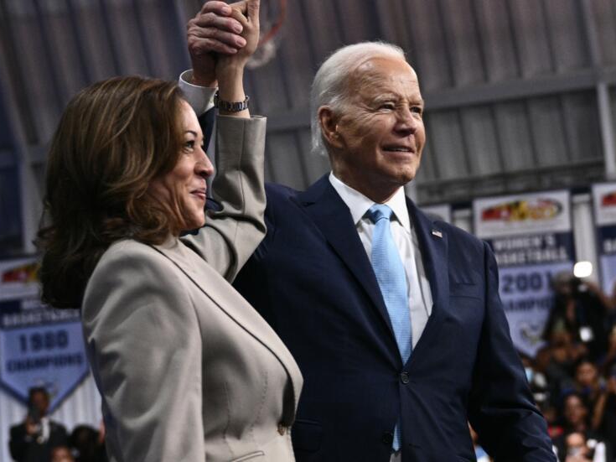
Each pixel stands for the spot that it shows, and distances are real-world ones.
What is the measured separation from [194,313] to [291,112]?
11.9m

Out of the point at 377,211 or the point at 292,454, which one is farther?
the point at 377,211

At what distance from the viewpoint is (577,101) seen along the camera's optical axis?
43.2 ft

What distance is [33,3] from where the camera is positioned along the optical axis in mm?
13861

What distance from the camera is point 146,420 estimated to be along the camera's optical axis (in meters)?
1.84

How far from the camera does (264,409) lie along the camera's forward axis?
2.04 metres

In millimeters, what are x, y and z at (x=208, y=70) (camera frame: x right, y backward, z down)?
(-209, -2570, -335)

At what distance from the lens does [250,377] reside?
2.02 meters

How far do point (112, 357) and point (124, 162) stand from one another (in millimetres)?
320

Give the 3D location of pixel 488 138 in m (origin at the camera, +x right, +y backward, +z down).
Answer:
(1.99, -13.46, -1.02)

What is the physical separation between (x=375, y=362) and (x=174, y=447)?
3.04ft

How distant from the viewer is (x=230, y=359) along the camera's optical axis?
201 cm

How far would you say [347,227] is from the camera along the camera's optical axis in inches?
113

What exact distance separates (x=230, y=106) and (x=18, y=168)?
12.1 meters

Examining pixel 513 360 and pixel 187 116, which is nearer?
pixel 187 116

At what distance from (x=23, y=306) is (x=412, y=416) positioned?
11.1 m

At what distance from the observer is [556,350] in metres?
10.4

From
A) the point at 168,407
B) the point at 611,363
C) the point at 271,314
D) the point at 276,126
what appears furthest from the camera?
the point at 276,126

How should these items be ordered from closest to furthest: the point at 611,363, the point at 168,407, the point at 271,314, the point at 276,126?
the point at 168,407
the point at 271,314
the point at 611,363
the point at 276,126

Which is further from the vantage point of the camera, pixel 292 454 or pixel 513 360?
pixel 513 360

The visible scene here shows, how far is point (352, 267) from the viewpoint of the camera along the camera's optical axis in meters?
2.79

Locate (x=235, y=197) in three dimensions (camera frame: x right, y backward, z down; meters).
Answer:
(-0.15, -2.56, -0.07)

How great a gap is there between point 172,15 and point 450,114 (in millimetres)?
3291
